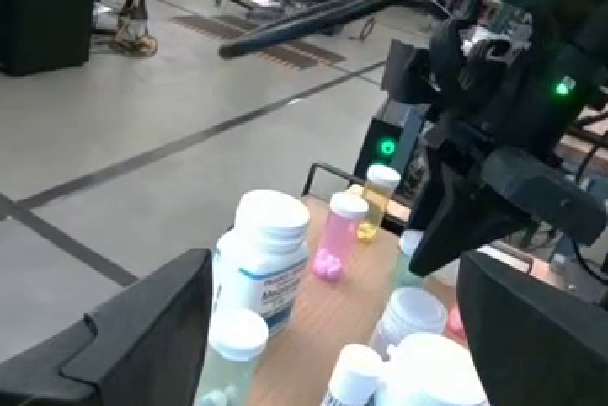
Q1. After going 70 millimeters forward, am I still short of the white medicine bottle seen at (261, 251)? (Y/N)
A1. Y

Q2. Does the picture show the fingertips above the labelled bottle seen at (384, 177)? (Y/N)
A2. N

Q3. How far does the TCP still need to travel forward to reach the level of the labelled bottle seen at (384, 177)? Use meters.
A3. around 0.322 meters

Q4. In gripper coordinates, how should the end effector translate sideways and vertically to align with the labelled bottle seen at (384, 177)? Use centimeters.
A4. right: 6.0 centimeters; down: 9.2 centimeters

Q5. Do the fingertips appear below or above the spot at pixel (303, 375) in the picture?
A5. above

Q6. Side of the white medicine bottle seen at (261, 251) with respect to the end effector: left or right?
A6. left

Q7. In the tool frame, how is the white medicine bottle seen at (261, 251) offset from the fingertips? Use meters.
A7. left: 0.029 meters; down: 0.080 meters; forward: 0.168 meters

